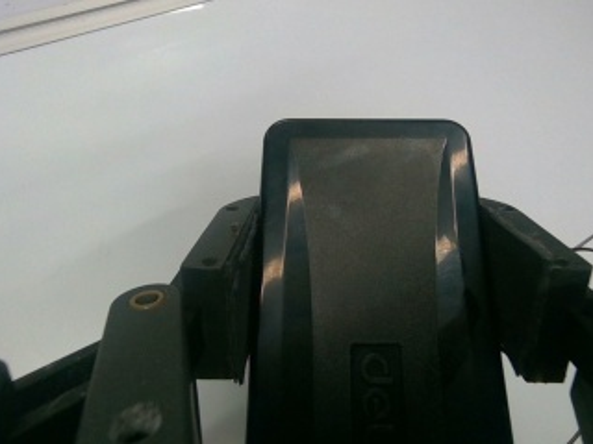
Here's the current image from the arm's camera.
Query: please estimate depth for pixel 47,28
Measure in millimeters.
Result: 168
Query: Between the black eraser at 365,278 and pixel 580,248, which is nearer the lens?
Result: black eraser at 365,278
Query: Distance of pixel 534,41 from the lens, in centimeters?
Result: 21.8
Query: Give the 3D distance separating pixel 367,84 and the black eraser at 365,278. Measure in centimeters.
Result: 13.3
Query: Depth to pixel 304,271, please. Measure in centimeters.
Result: 8.0
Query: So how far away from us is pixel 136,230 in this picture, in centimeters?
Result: 14.3
